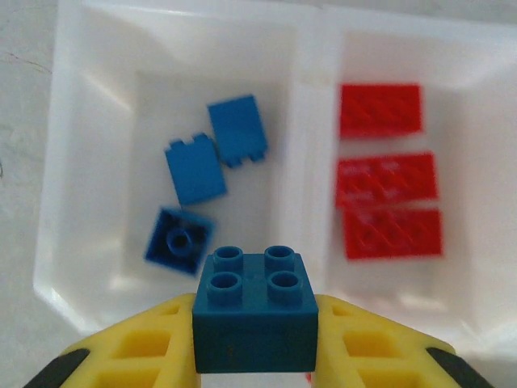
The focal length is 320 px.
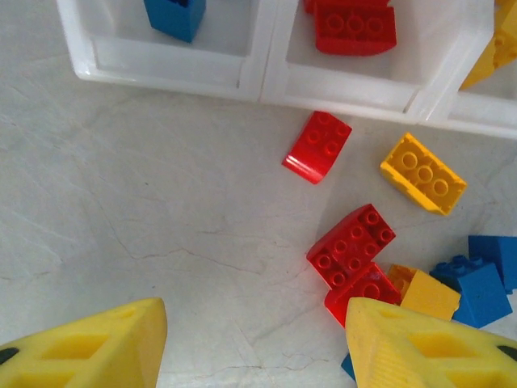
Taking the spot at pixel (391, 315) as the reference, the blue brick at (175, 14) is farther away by 132 mm.
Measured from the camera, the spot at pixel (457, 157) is 268 mm away.
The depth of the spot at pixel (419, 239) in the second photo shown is 256 mm.
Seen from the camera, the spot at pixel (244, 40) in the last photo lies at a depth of 247 mm.
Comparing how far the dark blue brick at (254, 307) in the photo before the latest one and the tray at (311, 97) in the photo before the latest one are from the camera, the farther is the tray.
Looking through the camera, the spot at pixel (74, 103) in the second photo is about 228 mm away.
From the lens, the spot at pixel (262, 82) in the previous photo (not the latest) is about 217 mm away.
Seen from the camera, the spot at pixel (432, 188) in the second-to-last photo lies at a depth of 202 mm.
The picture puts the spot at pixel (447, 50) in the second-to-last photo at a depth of 158 mm.
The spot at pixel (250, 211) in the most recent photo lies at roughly 239 mm from the camera.
